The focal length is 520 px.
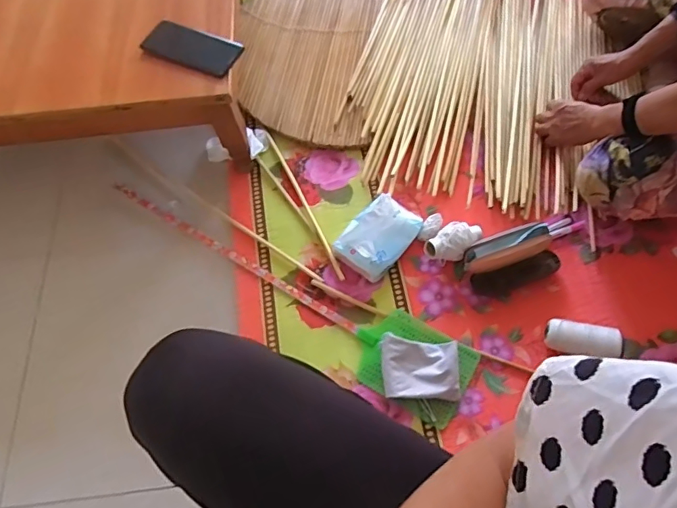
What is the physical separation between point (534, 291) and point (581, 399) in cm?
63.9

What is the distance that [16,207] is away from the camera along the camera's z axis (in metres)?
1.103

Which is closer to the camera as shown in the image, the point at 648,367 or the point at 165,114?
the point at 648,367

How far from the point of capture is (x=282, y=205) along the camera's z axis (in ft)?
3.157

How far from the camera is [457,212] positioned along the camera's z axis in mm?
922

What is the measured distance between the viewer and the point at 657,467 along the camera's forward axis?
205 millimetres

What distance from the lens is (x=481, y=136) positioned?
0.979m

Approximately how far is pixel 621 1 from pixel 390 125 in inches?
20.65

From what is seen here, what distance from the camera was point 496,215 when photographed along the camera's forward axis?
2.978ft

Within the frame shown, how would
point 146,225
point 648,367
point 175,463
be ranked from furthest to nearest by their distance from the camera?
point 146,225, point 175,463, point 648,367

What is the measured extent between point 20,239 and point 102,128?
421 mm

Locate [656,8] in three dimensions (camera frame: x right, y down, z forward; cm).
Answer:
(61.4, -47.4, 93.9)

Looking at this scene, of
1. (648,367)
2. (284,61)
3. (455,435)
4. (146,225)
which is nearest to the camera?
(648,367)

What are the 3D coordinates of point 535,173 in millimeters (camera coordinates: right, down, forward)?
(376, -153, 953)

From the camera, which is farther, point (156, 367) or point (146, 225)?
point (146, 225)

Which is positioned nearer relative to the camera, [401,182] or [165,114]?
[165,114]

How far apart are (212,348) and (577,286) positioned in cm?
67.9

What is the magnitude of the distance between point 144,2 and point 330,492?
872 mm

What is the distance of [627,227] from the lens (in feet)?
2.926

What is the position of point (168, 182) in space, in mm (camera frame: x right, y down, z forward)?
(-323, -139, 1010)

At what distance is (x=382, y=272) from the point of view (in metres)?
0.869

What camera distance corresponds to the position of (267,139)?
1019 millimetres

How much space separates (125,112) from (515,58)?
783mm
